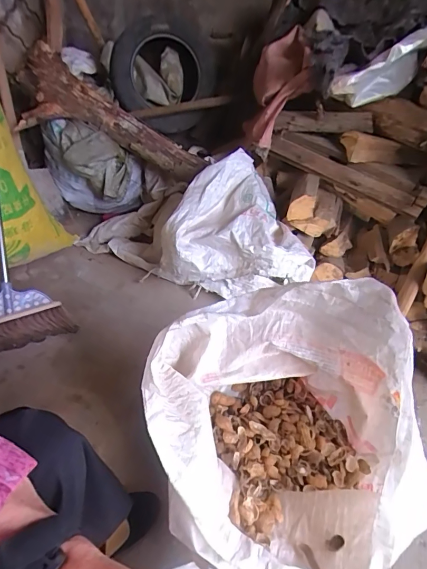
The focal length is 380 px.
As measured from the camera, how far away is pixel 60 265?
116.9cm

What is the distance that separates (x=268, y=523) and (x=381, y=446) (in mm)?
204

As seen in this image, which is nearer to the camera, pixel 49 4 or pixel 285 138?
pixel 285 138

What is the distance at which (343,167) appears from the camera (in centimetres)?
107.0

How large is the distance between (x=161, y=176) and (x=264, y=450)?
43.20 inches

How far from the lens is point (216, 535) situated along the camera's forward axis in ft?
1.227

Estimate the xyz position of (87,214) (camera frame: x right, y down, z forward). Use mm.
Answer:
(-486, -271, 1461)

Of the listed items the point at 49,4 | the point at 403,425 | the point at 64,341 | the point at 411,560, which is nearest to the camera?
the point at 403,425

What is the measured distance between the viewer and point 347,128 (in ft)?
3.369

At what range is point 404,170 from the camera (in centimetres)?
110.9

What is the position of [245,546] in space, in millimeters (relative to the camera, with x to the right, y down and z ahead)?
(32, 261, 379)

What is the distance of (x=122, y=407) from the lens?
2.570 feet

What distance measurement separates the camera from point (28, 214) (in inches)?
42.03

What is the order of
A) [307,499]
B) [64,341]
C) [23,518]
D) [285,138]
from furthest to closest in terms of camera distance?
[285,138] > [64,341] > [307,499] > [23,518]

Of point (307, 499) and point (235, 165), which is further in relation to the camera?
point (235, 165)

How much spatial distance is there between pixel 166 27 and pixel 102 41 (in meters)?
0.242

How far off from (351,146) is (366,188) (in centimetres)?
12.6

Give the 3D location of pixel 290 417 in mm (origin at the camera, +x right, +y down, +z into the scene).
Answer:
(105, 180, 514)

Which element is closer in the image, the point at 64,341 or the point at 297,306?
the point at 297,306

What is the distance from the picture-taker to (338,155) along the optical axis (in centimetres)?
107.3

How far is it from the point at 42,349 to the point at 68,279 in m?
0.284

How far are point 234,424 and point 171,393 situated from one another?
11.4 cm

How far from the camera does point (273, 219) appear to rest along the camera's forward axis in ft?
3.449
